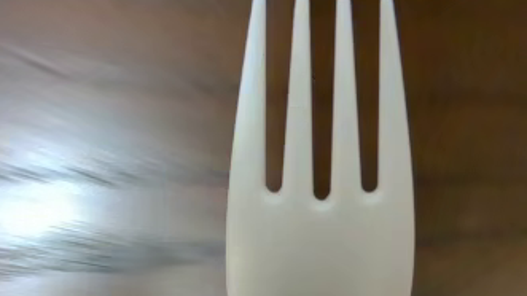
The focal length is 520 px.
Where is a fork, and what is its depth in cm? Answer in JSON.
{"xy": [320, 252], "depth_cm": 8.2}
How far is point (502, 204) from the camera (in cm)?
8.6
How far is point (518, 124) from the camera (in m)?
0.079
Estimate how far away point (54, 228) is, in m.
0.086
